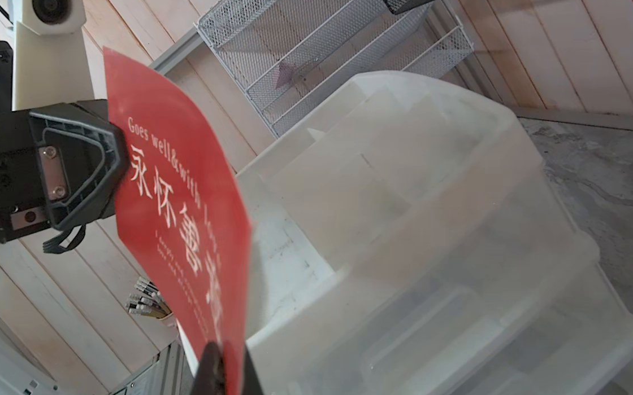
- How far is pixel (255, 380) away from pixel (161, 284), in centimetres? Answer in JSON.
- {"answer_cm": 7.8}
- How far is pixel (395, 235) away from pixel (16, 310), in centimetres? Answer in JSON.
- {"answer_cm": 83.1}
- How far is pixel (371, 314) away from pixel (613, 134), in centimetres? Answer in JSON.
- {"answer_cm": 46.0}
